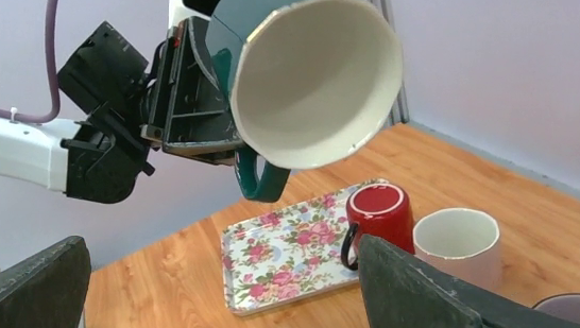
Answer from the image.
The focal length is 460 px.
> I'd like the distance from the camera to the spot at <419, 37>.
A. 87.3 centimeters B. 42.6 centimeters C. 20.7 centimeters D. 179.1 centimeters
A
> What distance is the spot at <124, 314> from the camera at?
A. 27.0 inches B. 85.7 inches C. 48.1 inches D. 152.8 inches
A
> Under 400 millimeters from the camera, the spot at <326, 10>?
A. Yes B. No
A
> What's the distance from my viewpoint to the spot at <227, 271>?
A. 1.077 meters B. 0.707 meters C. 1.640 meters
B
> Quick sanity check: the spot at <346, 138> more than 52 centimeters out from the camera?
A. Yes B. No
B
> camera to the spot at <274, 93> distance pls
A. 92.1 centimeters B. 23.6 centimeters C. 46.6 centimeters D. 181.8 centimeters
B
